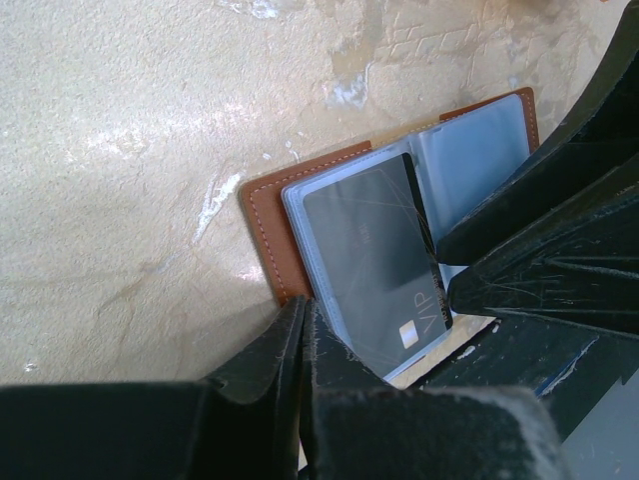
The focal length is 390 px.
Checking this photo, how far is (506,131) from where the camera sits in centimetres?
19.6

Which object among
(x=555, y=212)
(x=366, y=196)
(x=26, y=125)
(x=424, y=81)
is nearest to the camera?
(x=26, y=125)

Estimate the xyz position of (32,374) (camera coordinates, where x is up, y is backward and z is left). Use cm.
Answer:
(-3.8, -11.1, 8.5)

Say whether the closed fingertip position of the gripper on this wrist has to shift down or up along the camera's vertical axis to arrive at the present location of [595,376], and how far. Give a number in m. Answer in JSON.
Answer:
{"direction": "down", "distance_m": 0.071}

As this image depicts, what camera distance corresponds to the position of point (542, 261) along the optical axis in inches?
5.03

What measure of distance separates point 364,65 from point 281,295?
0.10 meters

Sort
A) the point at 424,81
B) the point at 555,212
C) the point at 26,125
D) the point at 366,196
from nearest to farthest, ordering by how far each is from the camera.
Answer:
the point at 26,125 < the point at 555,212 < the point at 366,196 < the point at 424,81

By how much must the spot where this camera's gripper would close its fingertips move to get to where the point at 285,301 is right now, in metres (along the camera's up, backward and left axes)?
(0.002, 0.000, 0.007)

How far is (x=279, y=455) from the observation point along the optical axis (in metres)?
0.06

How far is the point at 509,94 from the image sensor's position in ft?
0.68

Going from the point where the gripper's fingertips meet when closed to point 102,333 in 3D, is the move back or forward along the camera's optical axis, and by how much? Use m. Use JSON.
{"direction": "back", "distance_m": 0.029}

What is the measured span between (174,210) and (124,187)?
0.053ft

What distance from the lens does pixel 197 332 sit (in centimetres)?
13.5

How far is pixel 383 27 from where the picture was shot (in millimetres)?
164

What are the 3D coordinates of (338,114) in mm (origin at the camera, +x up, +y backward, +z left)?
(52, -156, -5)

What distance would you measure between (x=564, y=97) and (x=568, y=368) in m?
0.18

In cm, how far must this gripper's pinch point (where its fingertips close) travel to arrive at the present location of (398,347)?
4.9

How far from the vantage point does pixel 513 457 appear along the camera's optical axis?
0.095ft

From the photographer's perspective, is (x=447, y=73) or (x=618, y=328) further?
(x=447, y=73)

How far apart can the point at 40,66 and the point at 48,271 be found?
0.187 ft

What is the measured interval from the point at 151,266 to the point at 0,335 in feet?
0.14

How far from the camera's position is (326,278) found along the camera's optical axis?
148 mm

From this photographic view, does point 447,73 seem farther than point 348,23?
Yes

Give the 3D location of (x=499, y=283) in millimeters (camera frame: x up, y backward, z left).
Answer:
(-14, -134, -60)

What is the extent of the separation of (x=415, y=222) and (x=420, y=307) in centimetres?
3.8

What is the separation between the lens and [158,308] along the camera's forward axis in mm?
127
